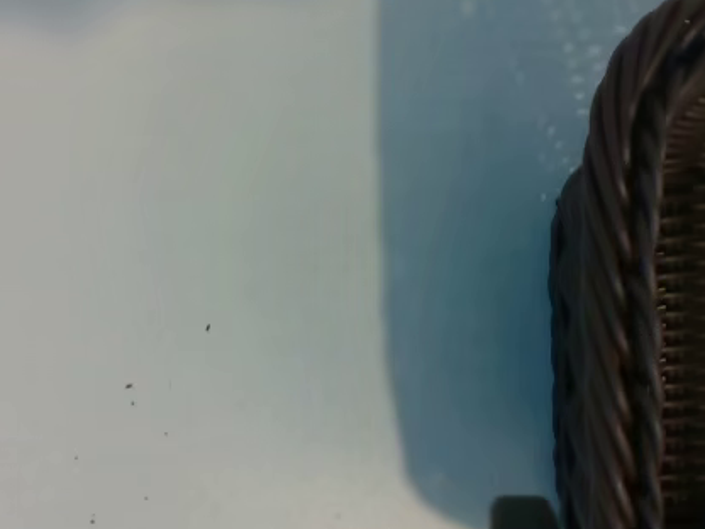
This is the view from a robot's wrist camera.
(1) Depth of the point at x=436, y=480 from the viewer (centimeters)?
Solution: Approx. 24.6 cm
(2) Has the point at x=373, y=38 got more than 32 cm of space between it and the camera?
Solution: No
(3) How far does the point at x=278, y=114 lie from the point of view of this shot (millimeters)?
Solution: Approx. 230 mm
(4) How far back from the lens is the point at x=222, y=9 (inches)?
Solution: Approx. 8.8 in
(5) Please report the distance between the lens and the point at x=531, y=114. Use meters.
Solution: Approx. 0.246 m
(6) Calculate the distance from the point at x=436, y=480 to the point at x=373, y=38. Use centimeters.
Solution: Approx. 12.3 cm
